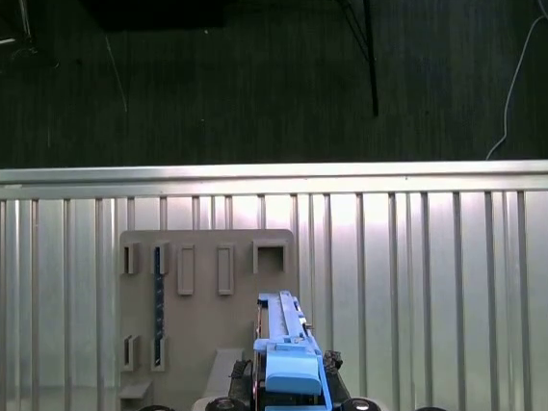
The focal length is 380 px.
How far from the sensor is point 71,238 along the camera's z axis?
0.451m

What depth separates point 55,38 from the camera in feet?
4.258

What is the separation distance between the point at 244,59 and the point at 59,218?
1.017 m

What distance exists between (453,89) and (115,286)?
130.8cm

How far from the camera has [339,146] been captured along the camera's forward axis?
1308 millimetres

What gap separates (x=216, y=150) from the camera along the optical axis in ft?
4.234

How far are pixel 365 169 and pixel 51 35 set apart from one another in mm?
1332

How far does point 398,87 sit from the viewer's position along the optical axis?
1.335 meters

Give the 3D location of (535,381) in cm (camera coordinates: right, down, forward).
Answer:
(31.6, 21.3, 46.0)

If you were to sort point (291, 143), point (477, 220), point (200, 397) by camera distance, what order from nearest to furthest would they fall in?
point (200, 397) < point (477, 220) < point (291, 143)

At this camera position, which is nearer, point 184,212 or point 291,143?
point 184,212

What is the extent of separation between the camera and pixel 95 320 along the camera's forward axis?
44.6cm

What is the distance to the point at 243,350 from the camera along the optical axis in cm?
43.6

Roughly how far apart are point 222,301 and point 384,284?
0.640 feet

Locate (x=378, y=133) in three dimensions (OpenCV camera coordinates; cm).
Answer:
(35.7, -24.6, 131.9)

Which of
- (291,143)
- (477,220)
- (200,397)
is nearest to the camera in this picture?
(200,397)

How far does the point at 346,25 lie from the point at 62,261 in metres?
1.236

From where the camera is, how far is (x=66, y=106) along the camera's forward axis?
4.214ft

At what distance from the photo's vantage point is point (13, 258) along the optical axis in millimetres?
447

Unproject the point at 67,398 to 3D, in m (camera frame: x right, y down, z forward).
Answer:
(-0.248, 0.232, 0.439)

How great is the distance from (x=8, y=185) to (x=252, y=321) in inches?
13.56

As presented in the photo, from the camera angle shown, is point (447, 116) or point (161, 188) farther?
point (447, 116)

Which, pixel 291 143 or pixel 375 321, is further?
pixel 291 143
